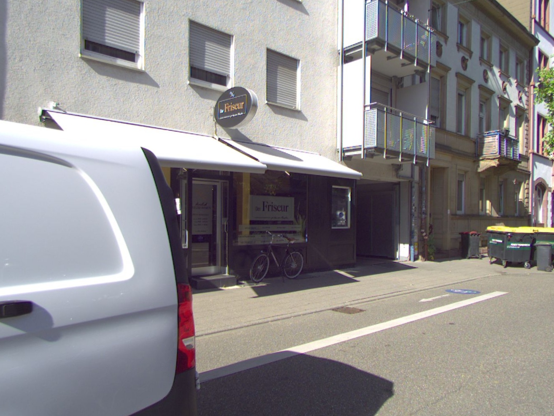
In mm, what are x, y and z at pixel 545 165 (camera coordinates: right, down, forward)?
(15622, -2335, 25573)

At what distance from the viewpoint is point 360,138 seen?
1175 cm

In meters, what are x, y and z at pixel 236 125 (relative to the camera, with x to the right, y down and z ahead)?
(-0.84, -1.67, 8.80)

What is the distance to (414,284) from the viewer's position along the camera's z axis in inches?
412

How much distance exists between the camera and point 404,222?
15302mm

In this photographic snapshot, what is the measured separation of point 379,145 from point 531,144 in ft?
55.0

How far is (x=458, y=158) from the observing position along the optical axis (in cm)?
1769

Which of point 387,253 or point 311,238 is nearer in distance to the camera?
point 311,238

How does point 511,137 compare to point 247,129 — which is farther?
point 511,137

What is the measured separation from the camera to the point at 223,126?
372 inches

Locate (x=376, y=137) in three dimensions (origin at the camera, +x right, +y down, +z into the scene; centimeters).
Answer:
(263, -178, 1128)

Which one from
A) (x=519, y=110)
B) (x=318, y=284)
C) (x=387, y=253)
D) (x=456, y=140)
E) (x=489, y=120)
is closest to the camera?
(x=318, y=284)

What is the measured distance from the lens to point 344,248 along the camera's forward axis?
12.5 metres

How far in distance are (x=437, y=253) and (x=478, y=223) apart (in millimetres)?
3904

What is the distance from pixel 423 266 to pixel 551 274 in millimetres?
3573

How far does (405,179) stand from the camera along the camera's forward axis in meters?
15.4

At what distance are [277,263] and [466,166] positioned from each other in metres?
11.7

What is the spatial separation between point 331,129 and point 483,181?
11090 millimetres

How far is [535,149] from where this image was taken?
24.0 m

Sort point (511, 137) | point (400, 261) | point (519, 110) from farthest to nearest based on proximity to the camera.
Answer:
point (519, 110)
point (511, 137)
point (400, 261)

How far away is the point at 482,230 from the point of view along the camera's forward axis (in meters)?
19.3

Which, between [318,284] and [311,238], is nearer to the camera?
[318,284]

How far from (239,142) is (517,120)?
18701mm
